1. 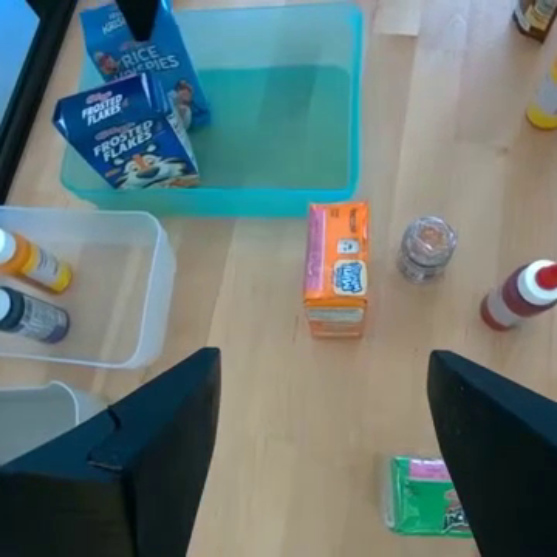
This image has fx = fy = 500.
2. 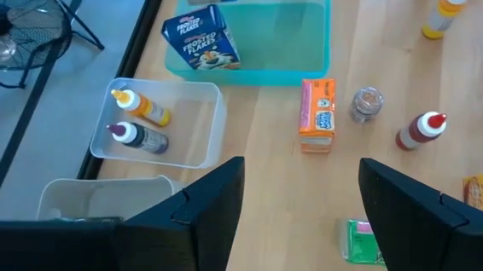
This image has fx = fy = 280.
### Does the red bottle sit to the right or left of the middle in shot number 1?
right

